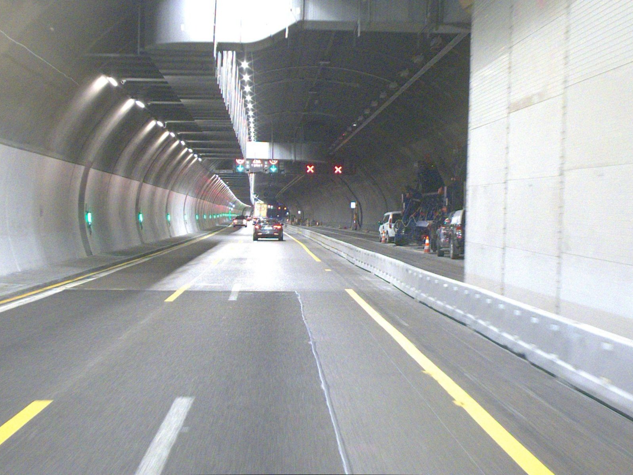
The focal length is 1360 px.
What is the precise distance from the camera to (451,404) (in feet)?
35.7

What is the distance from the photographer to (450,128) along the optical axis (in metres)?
66.9

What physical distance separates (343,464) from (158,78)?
3134 cm

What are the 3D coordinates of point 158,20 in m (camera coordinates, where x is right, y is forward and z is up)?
(-3.70, 31.68, 5.04)

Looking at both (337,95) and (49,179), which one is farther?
(337,95)

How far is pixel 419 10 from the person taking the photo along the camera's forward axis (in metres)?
30.5

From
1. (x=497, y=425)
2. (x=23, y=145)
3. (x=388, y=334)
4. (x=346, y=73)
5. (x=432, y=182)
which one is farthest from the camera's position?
(x=432, y=182)

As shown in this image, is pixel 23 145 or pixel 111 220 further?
pixel 111 220

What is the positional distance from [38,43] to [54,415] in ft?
60.3

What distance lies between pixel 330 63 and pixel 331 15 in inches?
1156

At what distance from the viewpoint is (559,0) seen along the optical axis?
59.1ft

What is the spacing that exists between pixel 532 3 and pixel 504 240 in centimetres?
401

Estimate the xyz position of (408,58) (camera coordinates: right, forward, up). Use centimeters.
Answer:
(367, 5392, 707)

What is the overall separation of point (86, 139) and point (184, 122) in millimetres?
16825

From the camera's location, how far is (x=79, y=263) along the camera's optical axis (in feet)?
123

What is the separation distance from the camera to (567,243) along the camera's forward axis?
1701 centimetres

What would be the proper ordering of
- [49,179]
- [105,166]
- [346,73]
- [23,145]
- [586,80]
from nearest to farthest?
[586,80] < [23,145] < [49,179] < [105,166] < [346,73]

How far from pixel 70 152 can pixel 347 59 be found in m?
22.0

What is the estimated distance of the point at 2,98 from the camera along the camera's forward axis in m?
27.9

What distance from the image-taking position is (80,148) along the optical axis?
4009 cm

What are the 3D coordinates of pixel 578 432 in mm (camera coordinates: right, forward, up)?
(1840, 9545, -1356)

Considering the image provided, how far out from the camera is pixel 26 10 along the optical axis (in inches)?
983

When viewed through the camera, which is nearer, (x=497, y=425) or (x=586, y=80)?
(x=497, y=425)
